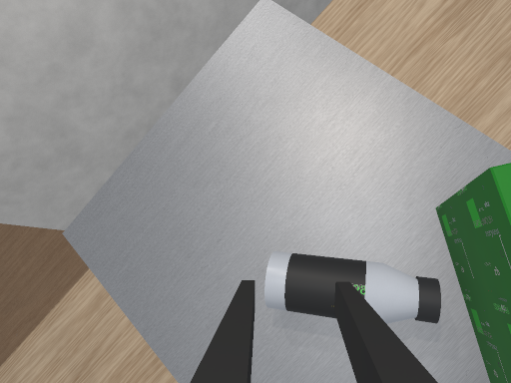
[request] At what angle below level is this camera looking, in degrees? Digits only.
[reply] 70
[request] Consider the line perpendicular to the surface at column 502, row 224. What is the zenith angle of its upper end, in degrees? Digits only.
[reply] 90
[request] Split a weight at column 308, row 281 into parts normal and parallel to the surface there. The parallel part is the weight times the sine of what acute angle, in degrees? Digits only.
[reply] 8
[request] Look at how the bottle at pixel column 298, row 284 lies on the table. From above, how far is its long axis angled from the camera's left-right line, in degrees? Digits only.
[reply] 6
